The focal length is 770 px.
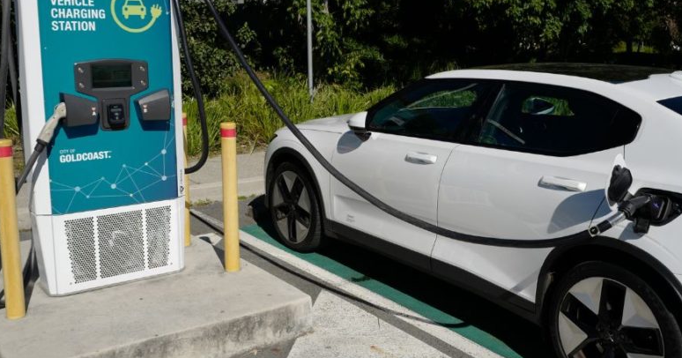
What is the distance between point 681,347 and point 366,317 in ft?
6.47

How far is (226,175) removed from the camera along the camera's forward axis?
4.75 m

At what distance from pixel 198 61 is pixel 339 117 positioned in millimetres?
7438

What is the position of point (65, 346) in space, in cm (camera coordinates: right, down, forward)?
(-134, 82, 386)

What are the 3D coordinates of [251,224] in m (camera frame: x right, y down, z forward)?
(-0.79, 0.40, 6.94)

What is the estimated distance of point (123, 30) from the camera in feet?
14.7

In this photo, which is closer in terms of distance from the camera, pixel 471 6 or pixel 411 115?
pixel 411 115

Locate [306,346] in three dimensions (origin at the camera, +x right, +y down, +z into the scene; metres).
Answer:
(-0.19, 0.94, 4.37)

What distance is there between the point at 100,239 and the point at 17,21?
130cm

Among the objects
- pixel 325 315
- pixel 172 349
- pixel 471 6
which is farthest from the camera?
pixel 471 6

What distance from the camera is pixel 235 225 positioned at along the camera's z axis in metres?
4.91

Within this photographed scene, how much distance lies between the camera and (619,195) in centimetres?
347

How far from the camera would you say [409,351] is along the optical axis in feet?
14.1

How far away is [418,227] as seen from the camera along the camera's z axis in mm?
4667

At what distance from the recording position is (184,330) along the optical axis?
4053 millimetres

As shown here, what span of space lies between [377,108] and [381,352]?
5.79 feet

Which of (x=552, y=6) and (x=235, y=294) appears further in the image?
(x=552, y=6)

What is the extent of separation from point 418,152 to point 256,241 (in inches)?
82.3

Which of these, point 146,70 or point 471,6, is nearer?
point 146,70

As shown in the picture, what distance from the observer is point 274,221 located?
244 inches

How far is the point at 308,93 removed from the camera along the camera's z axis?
11584 millimetres

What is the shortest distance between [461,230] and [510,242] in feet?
1.32

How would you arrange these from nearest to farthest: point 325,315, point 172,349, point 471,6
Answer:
point 172,349, point 325,315, point 471,6
